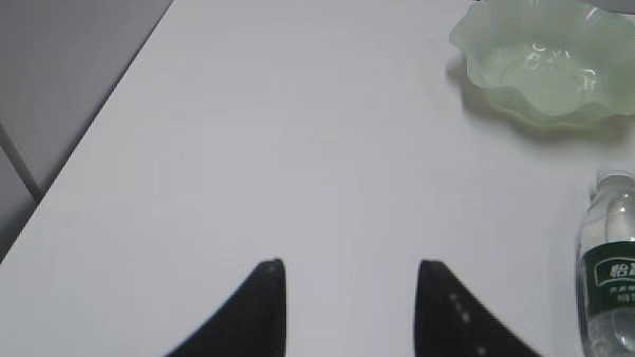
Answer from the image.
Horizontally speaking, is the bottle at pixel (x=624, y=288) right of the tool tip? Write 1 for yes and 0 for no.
1

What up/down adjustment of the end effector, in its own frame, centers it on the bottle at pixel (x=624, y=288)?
5.2 inches down

